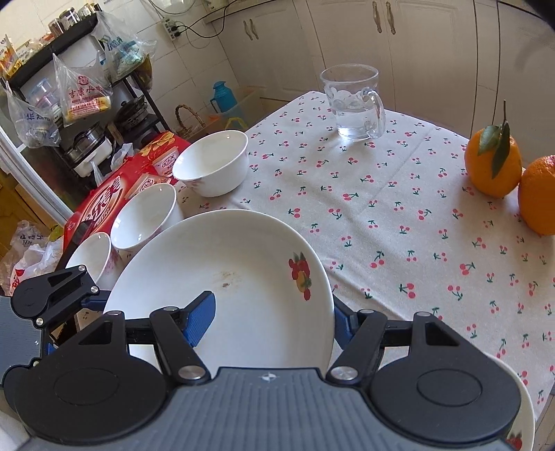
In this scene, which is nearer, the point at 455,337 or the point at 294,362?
the point at 455,337

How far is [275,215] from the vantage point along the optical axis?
301 millimetres

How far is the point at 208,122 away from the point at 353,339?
1684 millimetres

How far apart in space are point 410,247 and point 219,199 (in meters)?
0.248

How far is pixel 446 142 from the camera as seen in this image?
0.286 meters

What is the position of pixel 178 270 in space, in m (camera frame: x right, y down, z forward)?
(-0.066, 0.023, 0.179)

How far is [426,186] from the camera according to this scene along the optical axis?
0.258 metres

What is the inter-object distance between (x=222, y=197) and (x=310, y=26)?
3.714 ft

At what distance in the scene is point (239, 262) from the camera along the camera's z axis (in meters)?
0.169

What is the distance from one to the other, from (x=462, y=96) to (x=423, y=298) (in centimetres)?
95.6

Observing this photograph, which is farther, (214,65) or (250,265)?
(214,65)

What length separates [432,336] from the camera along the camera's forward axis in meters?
0.072

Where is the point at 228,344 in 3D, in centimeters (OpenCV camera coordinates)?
(-2.4, 6.3, 14.5)

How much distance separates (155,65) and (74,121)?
2.339ft

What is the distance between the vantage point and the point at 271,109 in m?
1.624

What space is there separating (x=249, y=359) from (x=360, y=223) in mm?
182

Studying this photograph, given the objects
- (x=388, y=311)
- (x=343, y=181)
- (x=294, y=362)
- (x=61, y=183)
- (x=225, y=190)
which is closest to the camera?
(x=294, y=362)

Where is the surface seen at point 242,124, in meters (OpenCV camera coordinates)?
(-0.147, -0.651, 1.370)

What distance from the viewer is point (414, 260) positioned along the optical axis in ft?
0.705

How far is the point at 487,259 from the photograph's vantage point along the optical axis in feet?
0.611

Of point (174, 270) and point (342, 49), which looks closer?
point (174, 270)

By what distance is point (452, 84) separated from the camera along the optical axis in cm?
65.7

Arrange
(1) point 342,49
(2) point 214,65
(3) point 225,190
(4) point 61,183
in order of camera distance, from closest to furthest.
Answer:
(3) point 225,190
(1) point 342,49
(4) point 61,183
(2) point 214,65
